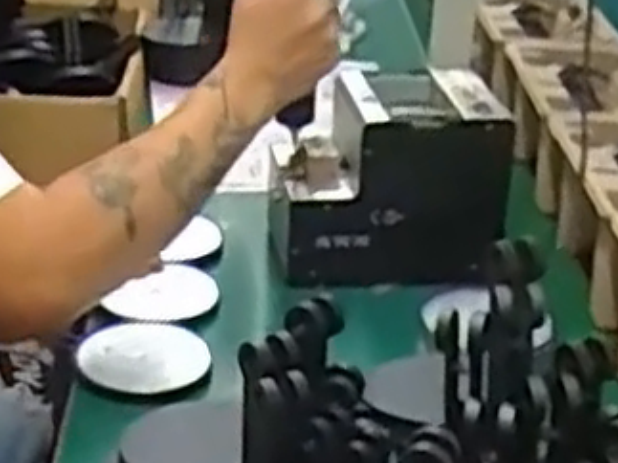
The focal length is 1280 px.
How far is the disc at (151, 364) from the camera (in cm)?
94.6
